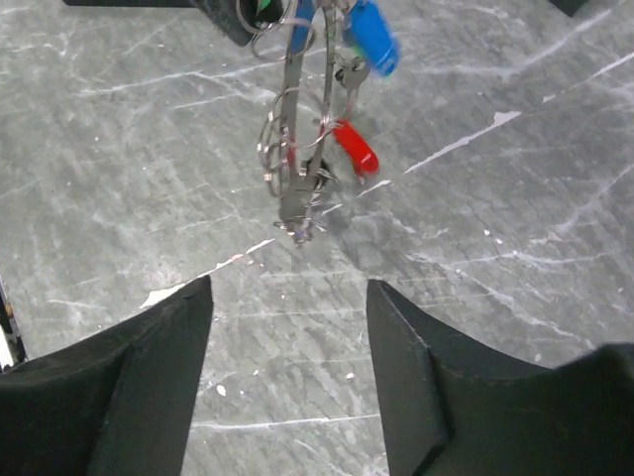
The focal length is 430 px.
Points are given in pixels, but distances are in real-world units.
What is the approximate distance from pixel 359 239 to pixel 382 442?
0.14 metres

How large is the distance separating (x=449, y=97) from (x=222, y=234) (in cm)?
20.9

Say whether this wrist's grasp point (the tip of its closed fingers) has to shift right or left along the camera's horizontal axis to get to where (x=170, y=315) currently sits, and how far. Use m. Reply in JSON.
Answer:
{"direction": "left", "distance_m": 0.027}

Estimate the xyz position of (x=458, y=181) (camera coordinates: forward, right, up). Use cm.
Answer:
(32.8, 10.7, 4.2)

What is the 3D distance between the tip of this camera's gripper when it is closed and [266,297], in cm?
18.0

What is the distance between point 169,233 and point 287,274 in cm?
10.1

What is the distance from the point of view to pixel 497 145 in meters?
0.33

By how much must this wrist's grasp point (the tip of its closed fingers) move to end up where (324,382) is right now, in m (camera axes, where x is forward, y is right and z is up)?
(0.161, 0.014, -0.086)

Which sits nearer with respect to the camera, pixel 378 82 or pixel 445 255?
pixel 445 255

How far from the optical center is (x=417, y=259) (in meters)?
0.32

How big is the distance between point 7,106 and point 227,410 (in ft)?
1.08

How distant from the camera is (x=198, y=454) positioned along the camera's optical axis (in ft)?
1.01

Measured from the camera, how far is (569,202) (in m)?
0.32

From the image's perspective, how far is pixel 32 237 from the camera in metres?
0.35

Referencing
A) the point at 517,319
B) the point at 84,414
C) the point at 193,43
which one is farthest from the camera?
the point at 193,43

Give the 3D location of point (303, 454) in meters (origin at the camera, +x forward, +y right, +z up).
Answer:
(0.303, -0.010, -0.153)

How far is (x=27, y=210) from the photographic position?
1.168 ft

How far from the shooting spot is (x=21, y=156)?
1.201ft

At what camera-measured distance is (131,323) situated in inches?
3.92

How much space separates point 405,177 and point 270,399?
194mm

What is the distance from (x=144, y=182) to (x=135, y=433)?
0.30 meters

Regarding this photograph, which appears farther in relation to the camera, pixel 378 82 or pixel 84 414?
pixel 378 82

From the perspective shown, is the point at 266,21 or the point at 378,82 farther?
the point at 378,82

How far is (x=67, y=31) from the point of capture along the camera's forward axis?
385mm

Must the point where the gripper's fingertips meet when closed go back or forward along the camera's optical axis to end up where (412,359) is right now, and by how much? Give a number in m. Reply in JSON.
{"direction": "back", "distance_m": 0.061}

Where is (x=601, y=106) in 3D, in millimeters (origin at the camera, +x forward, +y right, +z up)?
(329, 217, 100)

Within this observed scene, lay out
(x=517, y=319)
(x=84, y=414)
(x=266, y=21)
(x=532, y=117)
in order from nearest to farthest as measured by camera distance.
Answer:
1. (x=84, y=414)
2. (x=266, y=21)
3. (x=517, y=319)
4. (x=532, y=117)
